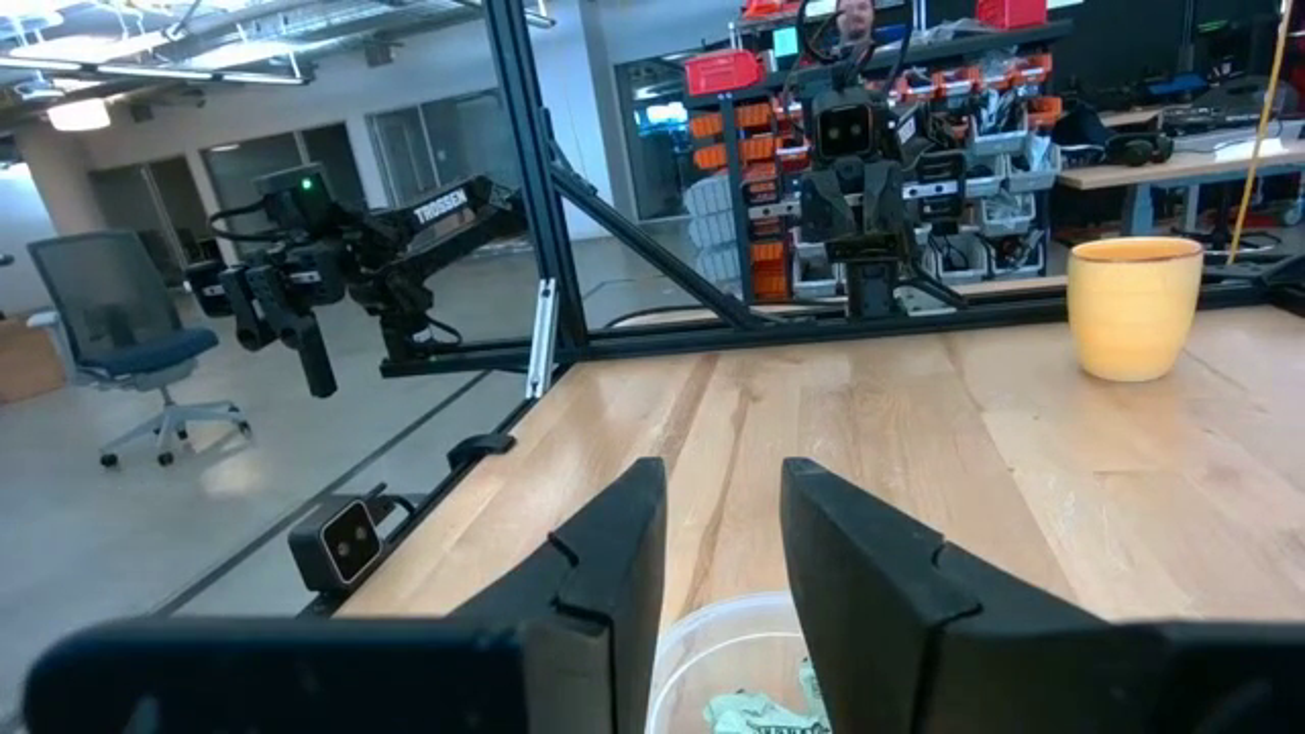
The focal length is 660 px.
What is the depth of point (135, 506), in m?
2.868
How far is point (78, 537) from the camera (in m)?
2.651
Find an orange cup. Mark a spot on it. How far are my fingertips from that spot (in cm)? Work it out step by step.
Where the fingertips would meet: at (721, 484), depth ≈ 10.9 cm
Orange cup: at (1134, 274), depth ≈ 48.9 cm
Ahead = object depth - fingertip depth = 48.9 - 10.9 = 38.0 cm
Right of the fingertips ≈ 34.7 cm
Down from the fingertips ≈ -9.2 cm
Total distance = √(ahead² + right² + down²) = √(38.0² + 34.7² + (-9.2)²) = 52.3 cm
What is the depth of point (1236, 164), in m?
1.819
